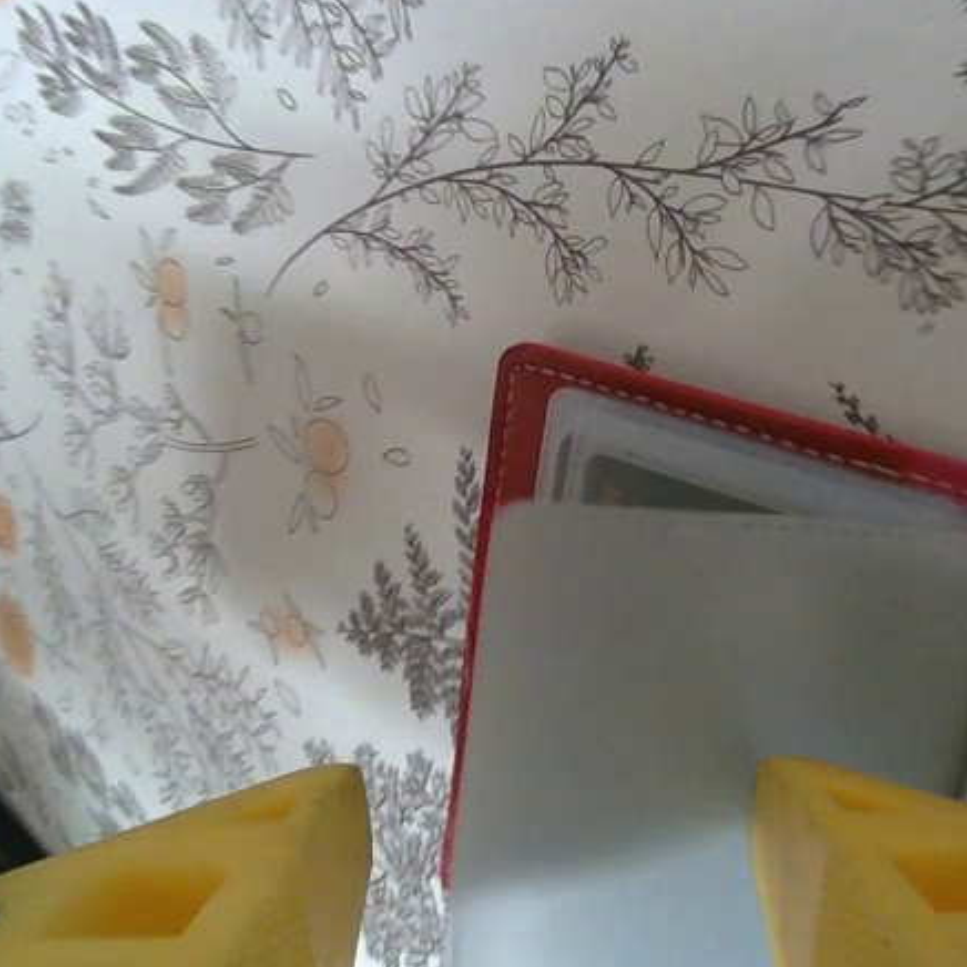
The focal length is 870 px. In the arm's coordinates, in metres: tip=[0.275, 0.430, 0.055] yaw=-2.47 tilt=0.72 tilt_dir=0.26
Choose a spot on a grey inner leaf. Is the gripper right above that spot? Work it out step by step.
Grey inner leaf: pixel (721, 673)
Spot straight below the gripper: (610, 764)
Gap right in the image ≈ 0.011 m
Gap up in the image ≈ 0.012 m
Image right, in the arm's axes = (cos(yaw), sin(yaw)) = (cos(-2.47), sin(-2.47)) = (-0.783, -0.622)
Image up, in the arm's axes = (-sin(yaw), cos(yaw)) = (0.622, -0.783)
Move = gap right * image right + gap up * image up = 0.011 * (-0.783, -0.622) + 0.012 * (0.622, -0.783) = (-0.001, -0.016) m
Target = tip + move = (0.275, 0.430) + (-0.001, -0.016) = (0.274, 0.414) m
Distance to move = sqrt((-0.001)^2 + (-0.016)^2) = 0.016 m
Lined up (within 0.02 m)? 0.016 < 0.02, so yes
